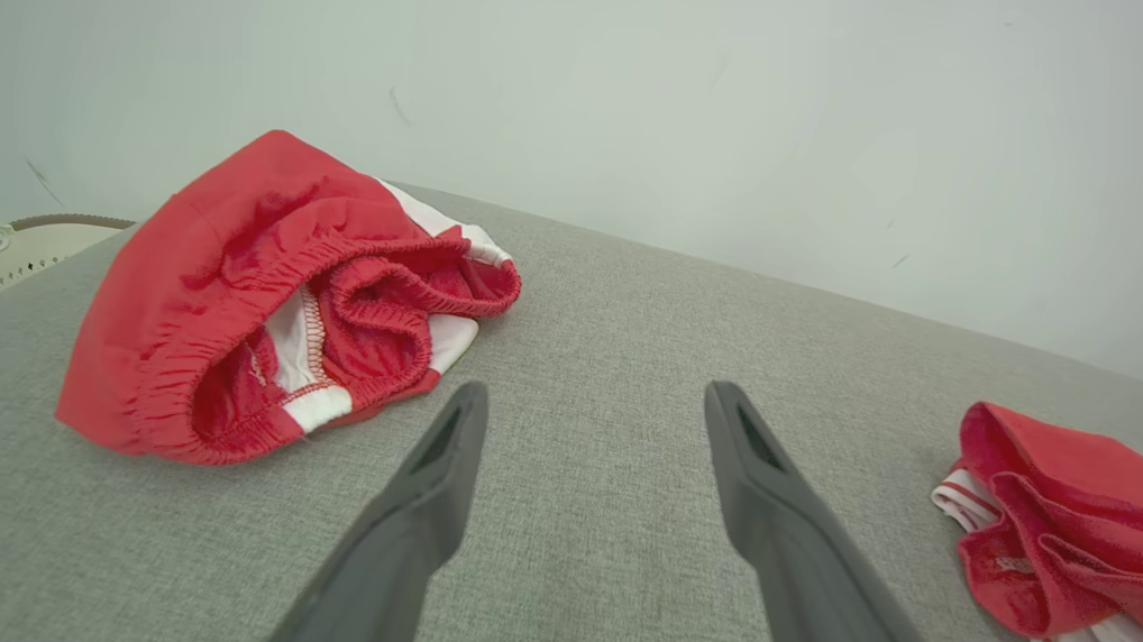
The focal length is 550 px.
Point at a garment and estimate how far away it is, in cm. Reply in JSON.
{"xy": [298, 291], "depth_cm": 20.7}
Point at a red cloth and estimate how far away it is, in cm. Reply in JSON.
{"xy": [1111, 541], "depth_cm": 17.9}
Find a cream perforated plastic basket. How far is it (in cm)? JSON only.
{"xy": [47, 238], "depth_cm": 60.2}
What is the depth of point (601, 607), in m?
0.167
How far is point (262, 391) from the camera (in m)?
0.185
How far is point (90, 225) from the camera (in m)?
0.614
